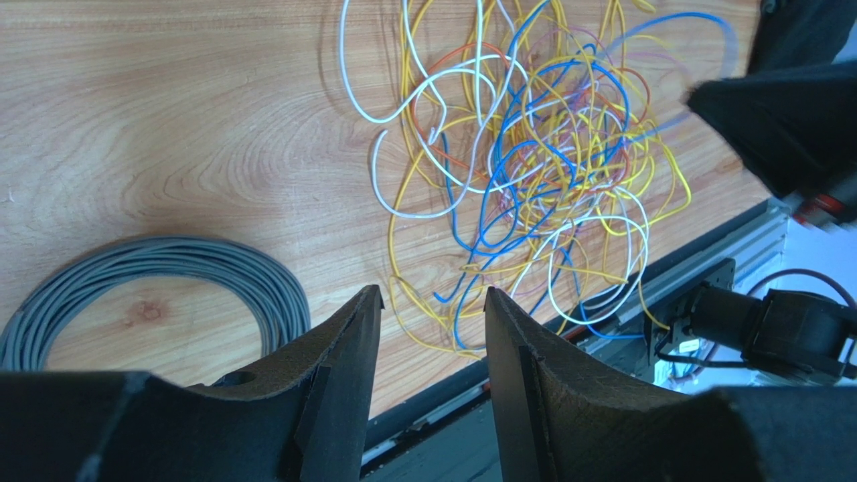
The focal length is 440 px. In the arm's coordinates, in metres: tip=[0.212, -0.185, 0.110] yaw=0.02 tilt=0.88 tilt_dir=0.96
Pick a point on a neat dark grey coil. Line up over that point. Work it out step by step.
Neat dark grey coil: pixel (221, 262)
Spot straight below the gripper: (321, 246)
Gap right in the picture ~ -0.050 m
Gap up in the picture ~ 0.001 m
Picture right, in the arm's axes = (cos(yaw), sin(yaw)) = (cos(0.02), sin(0.02)) = (1.000, 0.020)
Picture up, in the arm's axes = (-sin(yaw), cos(yaw)) = (-0.020, 1.000)
Move = gap right * picture right + gap up * picture up = -0.050 * (1.000, 0.020) + 0.001 * (-0.020, 1.000) = (-0.050, 0.000) m
Target = tip + move = (0.212, -0.185) + (-0.050, 0.000) = (0.162, -0.185) m
Length of the move = sqrt((-0.050)**2 + 0.000**2) = 0.050 m
Lined up before moving (within 0.02 m)? 0.050 >= 0.02, so no
